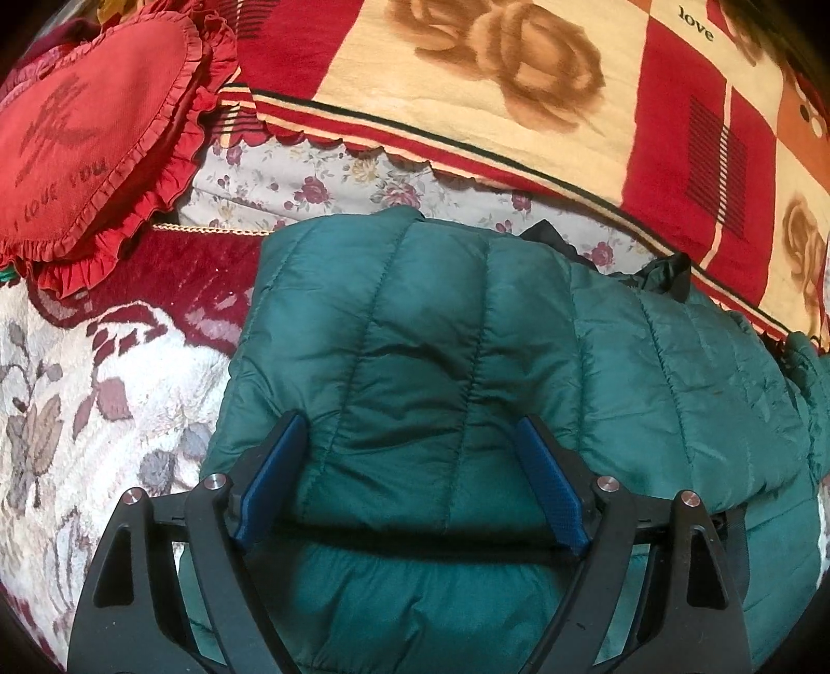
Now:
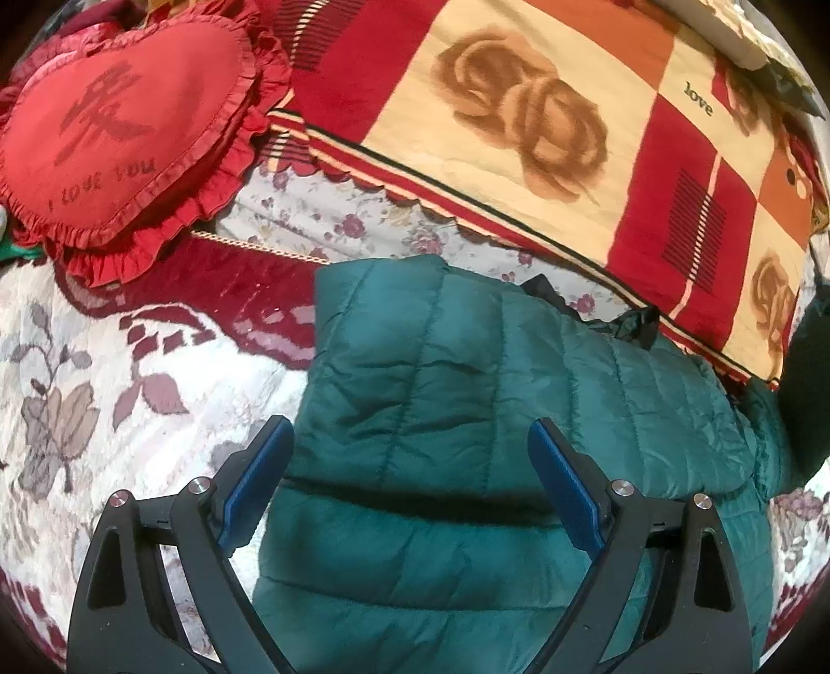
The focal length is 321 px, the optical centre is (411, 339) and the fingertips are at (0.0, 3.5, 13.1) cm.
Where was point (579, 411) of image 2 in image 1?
[595, 402]
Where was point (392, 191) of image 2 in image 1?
[351, 142]
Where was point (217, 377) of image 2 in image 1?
[161, 376]
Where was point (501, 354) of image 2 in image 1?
[483, 327]
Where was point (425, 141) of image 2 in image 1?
[385, 84]
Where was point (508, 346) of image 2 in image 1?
[493, 314]
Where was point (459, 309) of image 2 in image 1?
[423, 266]
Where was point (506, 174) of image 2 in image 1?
[486, 107]
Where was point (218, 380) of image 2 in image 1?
[161, 379]
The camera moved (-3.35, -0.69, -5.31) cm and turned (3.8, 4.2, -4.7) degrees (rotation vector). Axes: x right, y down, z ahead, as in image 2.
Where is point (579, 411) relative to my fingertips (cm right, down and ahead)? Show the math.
Same point in image 1: (595, 402)
Lens distortion: too large to triangulate
Depth ~ 16.6 cm
Right of the camera ~ 9.9 cm
Down from the camera ~ 4.2 cm
From the fingertips = (right, down, depth) - fingertips = (9.9, 4.2, 16.6) - (0.0, 3.5, 13.1) = (9.9, 0.7, 3.5) cm
Would closing now pinch that exact spot? no
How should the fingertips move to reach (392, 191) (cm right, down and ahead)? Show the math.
Same point in image 1: (351, 142)
Lens distortion: too large to triangulate
Depth ~ 27.5 cm
Right of the camera ~ -1.7 cm
Down from the camera ~ -13.8 cm
From the fingertips = (right, down, depth) - fingertips = (-1.7, -13.8, 27.5) - (0.0, 3.5, 13.1) = (-1.7, -17.3, 14.4) cm
Would closing now pinch that exact spot? no
